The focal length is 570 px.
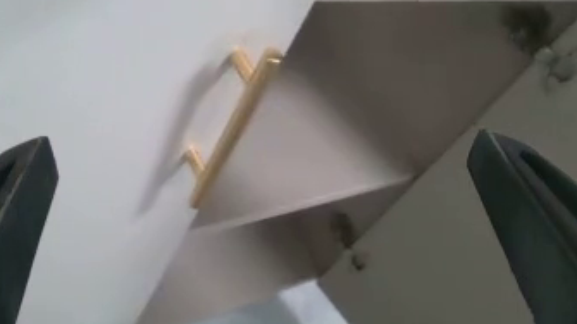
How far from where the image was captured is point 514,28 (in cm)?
65.7

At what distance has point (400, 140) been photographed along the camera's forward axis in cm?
80.9

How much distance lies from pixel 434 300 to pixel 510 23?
0.387 m

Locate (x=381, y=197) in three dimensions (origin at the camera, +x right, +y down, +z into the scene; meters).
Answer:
(0.133, 0.052, 0.843)

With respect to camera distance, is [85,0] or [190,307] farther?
[190,307]

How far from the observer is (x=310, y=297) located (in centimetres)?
108.6

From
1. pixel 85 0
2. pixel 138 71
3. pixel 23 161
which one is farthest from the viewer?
pixel 138 71

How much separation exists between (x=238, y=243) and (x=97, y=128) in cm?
63.3

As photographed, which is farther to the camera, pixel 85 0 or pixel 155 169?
pixel 155 169

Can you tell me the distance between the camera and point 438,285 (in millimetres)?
806

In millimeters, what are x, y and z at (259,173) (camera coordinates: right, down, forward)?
(-37, 13, 667)

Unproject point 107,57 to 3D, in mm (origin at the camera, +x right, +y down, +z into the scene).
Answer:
(-90, -52, 271)

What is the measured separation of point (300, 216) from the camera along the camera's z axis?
985 millimetres

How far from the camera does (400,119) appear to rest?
804 millimetres

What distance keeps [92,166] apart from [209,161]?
0.260ft

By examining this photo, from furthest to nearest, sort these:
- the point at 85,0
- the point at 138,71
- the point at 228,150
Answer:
the point at 228,150 → the point at 138,71 → the point at 85,0

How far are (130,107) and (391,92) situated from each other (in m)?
0.554

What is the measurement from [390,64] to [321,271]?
368 millimetres

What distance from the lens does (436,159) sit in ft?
2.514

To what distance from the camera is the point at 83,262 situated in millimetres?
450

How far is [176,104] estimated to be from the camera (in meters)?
0.336

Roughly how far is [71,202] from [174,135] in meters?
0.084

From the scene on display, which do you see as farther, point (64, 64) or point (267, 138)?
point (267, 138)
